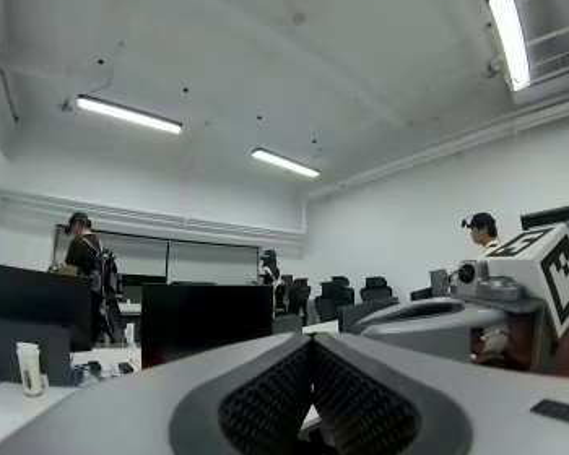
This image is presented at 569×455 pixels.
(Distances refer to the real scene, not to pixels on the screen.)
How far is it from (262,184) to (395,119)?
282.5 cm

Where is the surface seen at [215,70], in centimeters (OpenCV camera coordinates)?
(-85.3, -183.4, 253.6)

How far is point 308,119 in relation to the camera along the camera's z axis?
3.411m

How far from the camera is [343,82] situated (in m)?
2.503

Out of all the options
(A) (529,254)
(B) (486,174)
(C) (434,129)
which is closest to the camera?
(A) (529,254)

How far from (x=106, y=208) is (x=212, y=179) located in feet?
6.077

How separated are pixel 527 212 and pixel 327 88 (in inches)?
116.67

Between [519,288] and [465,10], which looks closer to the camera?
[519,288]

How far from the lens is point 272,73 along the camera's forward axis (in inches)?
102.54

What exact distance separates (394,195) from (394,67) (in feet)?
6.432

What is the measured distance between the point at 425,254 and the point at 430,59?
259.6 cm

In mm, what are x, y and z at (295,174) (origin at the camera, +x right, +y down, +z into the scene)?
(216, -1121, 5094)

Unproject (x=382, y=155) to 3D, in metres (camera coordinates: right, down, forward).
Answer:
(1.671, -1.232, 3.847)

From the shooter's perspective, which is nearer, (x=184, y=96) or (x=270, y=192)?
(x=184, y=96)

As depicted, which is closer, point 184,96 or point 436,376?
point 436,376

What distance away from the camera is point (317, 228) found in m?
4.957

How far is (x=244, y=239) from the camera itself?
4583 millimetres

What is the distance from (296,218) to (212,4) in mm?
4130

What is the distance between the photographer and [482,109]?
8.323ft

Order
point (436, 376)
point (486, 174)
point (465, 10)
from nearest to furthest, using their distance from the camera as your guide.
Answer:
point (436, 376) < point (465, 10) < point (486, 174)

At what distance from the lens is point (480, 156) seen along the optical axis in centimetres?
262.5

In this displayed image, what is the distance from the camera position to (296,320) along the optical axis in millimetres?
1468

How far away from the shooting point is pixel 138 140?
371.4cm
